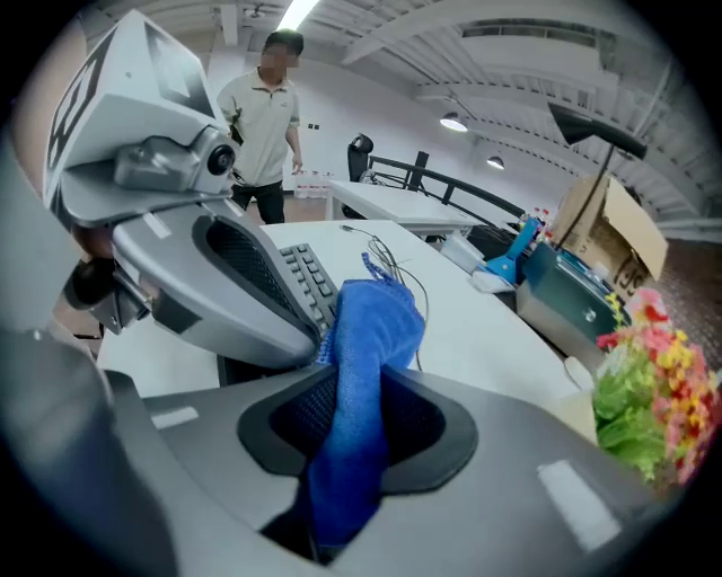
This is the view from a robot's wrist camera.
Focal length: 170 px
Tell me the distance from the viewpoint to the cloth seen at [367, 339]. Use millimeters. Approximately 100 mm.
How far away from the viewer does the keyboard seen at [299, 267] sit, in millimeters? That's 197 mm.
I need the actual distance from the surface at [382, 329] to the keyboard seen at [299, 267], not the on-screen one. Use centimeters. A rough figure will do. Just about 13 cm.
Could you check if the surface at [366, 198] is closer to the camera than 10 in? No
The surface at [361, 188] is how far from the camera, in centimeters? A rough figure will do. 85 cm, roughly.
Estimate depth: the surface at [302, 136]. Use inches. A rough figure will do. I'd say 94 in.
